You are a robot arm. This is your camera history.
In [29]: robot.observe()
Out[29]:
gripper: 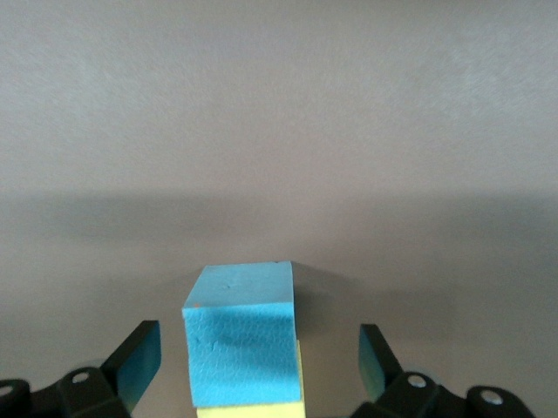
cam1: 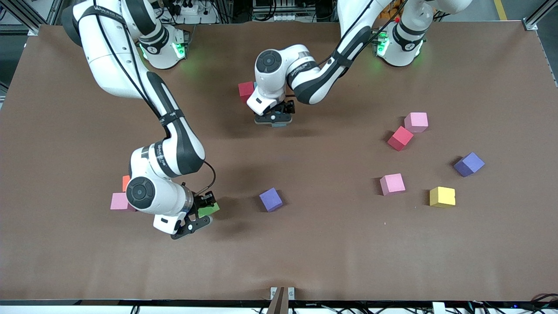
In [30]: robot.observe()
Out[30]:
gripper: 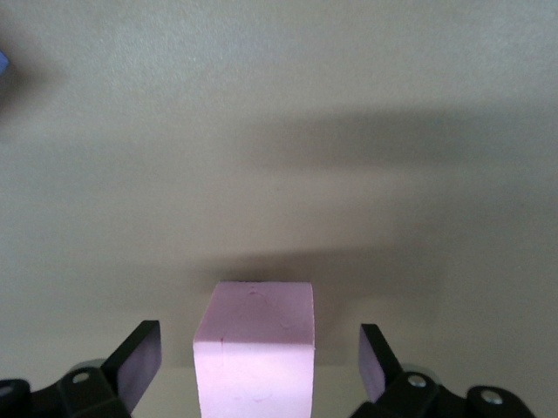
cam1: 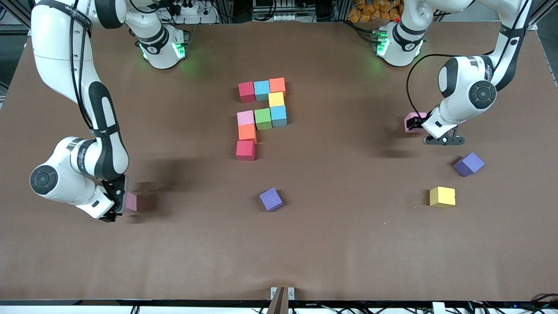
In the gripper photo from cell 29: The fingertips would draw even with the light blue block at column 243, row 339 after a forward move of 1.1 centimeters.
